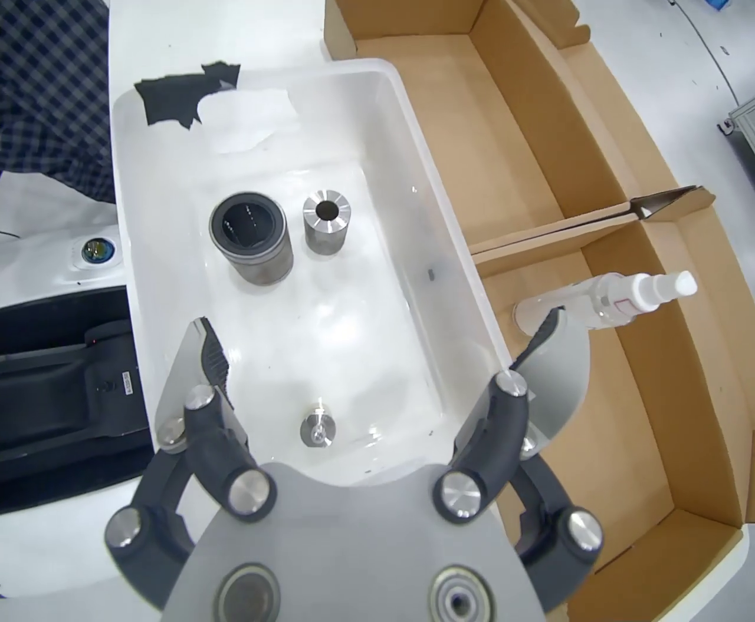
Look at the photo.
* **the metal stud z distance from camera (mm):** 231
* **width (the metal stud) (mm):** 28
